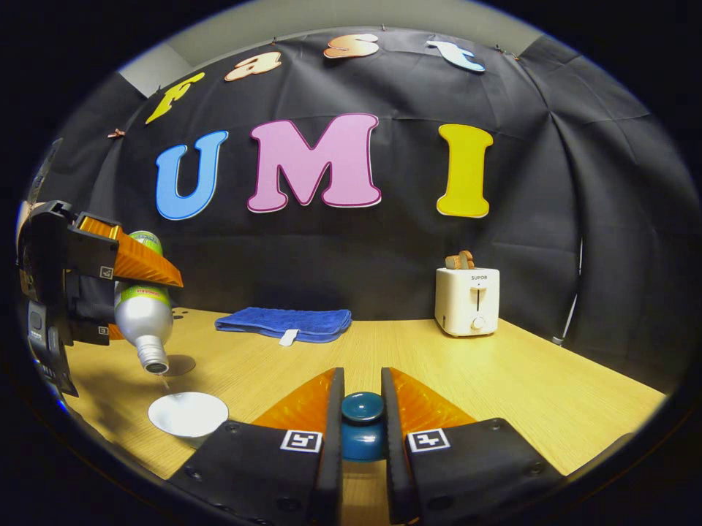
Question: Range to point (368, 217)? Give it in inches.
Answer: About 25 in.

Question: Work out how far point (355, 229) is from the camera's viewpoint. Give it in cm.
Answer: About 64 cm.

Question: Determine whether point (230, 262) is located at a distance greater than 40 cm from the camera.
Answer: Yes.

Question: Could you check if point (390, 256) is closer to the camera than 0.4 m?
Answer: No.

